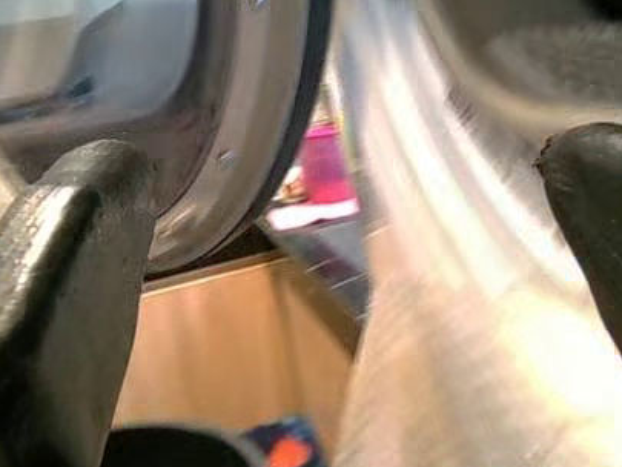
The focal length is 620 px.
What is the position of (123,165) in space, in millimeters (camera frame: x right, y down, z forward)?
(-25, -9, 83)

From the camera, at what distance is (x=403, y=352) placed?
0.970 feet

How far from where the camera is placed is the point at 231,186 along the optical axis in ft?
1.167

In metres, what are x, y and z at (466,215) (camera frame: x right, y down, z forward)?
(0.063, -0.008, 0.253)

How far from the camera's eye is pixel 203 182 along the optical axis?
1.207 ft

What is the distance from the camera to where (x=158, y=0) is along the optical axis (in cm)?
32.1

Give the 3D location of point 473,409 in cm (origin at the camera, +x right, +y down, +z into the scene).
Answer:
(5.8, 6.2, 22.7)

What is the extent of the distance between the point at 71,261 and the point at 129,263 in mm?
18

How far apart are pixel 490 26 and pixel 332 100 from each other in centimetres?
10.1

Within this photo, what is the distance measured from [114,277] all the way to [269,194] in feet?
0.909

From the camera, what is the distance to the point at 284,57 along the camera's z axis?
30.5cm

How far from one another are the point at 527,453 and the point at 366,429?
158 millimetres

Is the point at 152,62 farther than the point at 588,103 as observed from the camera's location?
Yes

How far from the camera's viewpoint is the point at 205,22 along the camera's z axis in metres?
0.317

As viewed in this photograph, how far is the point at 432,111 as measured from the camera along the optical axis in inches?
10.90

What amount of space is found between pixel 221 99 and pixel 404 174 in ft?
0.375

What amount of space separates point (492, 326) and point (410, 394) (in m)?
0.083

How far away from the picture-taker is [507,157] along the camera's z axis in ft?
0.767

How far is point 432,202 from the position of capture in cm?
26.9

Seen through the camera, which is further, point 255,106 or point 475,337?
point 255,106
